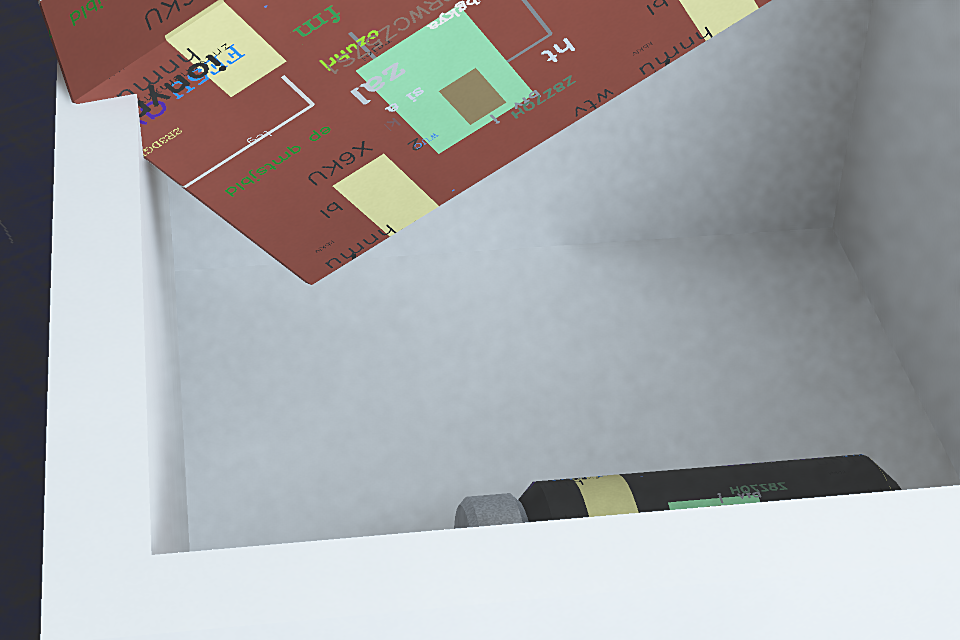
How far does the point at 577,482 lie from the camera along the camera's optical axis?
498 millimetres

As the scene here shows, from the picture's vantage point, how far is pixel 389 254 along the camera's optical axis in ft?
2.19

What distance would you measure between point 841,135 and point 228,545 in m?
0.26

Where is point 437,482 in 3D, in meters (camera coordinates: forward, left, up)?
(0.582, 0.013, -0.049)

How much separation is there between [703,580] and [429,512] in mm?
323

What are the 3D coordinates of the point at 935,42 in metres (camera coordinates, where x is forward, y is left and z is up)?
(0.585, -0.137, 0.084)

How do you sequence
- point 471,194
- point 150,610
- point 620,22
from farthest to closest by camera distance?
1. point 471,194
2. point 620,22
3. point 150,610

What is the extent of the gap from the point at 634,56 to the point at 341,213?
6.6cm

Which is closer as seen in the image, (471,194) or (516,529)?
(516,529)

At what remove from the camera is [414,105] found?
14.64 inches

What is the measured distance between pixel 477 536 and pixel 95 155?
10.9 cm

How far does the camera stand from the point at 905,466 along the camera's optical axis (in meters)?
0.59

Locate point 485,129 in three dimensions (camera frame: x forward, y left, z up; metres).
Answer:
(0.386, -0.001, 0.038)

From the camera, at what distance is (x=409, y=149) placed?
0.38 metres

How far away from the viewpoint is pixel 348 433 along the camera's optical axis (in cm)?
59.8

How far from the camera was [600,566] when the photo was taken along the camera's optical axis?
0.25m

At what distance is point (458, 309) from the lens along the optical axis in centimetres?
64.8

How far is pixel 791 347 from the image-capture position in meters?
0.64

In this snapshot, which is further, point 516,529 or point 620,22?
point 620,22

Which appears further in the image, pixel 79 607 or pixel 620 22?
pixel 620 22

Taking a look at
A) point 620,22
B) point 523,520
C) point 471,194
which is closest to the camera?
point 620,22

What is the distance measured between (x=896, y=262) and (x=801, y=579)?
391mm

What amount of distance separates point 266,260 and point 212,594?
1.379 feet
